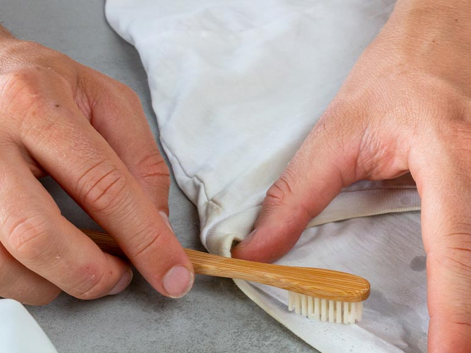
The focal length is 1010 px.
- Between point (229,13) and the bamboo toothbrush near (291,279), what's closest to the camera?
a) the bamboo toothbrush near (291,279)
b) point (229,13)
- a
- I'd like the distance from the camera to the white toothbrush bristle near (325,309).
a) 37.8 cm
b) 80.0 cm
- a
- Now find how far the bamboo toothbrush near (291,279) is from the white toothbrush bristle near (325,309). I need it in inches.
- 0.7 in.
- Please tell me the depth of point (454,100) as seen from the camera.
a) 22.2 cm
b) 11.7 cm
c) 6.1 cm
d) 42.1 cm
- d
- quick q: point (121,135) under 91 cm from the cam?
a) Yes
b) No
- a
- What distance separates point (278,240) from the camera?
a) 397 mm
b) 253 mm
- a
